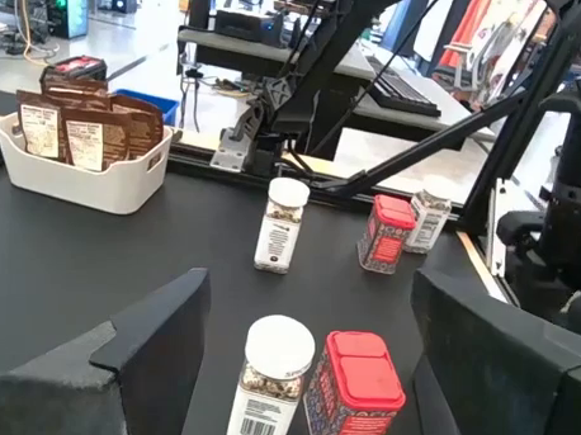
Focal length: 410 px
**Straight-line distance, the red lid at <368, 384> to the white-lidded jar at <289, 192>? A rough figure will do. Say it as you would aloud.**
Twenty-three centimetres.

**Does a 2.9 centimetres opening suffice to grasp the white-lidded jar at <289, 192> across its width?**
No.

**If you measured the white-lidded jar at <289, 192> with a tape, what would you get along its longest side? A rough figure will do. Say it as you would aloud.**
Eleven centimetres.

